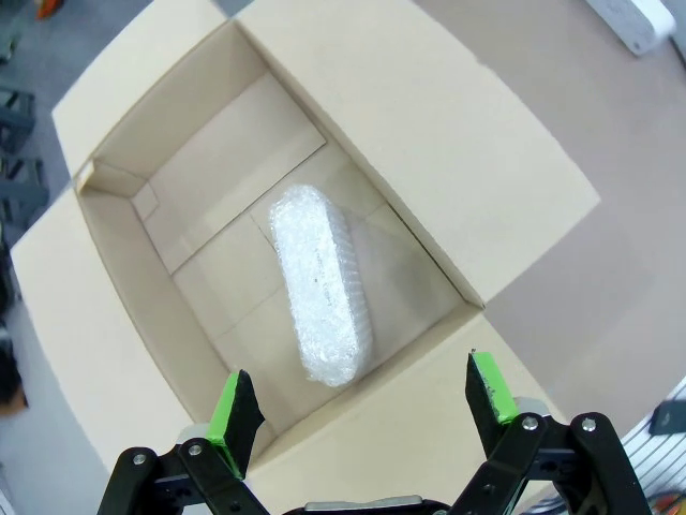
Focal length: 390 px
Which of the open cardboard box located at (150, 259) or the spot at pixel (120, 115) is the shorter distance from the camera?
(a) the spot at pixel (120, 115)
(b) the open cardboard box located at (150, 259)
a
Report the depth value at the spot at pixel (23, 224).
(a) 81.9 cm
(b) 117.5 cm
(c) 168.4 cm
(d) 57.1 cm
c
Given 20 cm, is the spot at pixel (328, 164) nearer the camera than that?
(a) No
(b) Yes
a
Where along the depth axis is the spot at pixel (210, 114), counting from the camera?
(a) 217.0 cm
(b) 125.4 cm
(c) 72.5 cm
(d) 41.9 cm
d
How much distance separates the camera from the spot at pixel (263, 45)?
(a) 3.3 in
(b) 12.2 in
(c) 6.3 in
b
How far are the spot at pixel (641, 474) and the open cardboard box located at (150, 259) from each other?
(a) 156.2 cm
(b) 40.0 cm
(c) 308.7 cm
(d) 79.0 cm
d
